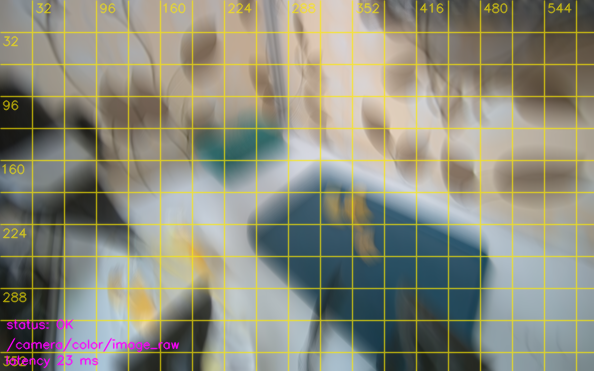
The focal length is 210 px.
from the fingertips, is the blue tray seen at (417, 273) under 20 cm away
No.
